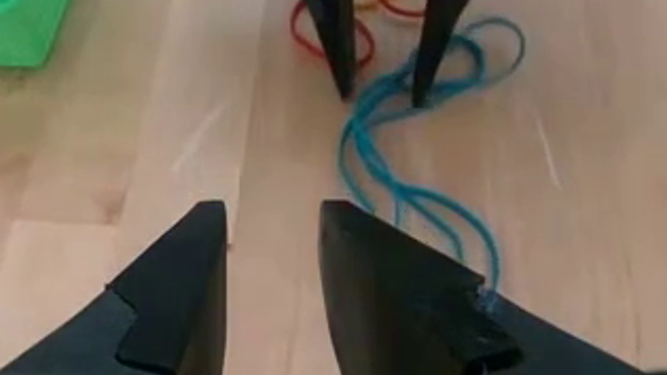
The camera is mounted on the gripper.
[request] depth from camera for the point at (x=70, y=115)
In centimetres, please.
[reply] About 29 centimetres.
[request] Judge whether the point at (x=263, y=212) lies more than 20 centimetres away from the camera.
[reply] yes
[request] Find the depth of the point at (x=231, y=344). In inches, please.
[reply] That's 10 inches.
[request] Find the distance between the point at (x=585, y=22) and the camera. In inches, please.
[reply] The camera is 12 inches from the point at (x=585, y=22).
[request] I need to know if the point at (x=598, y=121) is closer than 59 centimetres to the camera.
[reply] yes
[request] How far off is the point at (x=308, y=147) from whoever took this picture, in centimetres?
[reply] Close to 28 centimetres.
